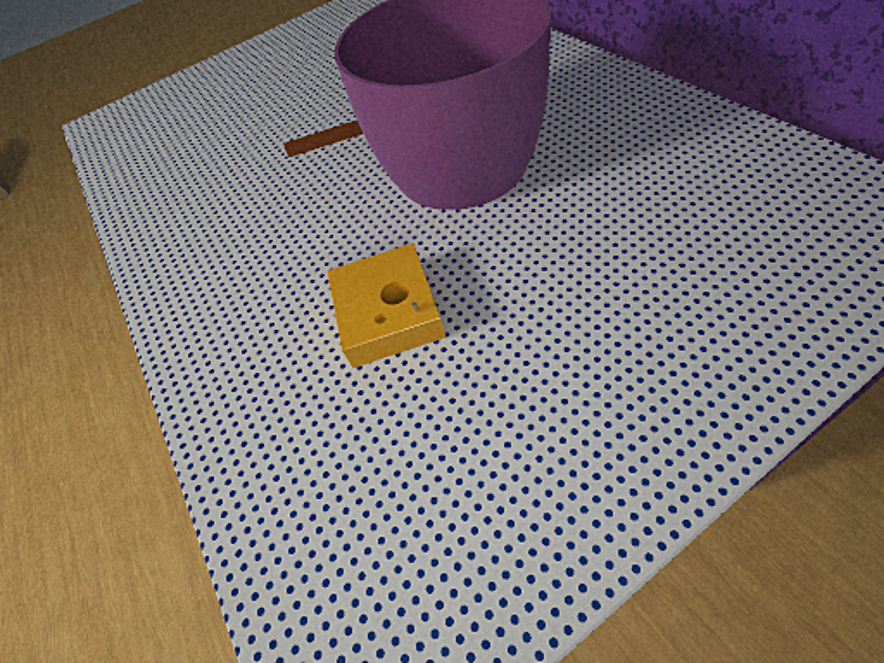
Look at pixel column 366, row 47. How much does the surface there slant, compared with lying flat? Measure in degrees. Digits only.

89

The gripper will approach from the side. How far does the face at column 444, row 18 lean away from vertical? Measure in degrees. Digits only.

1

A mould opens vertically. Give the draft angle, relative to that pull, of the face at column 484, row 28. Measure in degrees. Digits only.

3

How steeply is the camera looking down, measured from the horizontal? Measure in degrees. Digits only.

54

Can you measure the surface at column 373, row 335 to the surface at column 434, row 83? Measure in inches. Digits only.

8

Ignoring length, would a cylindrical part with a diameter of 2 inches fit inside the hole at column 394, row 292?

No

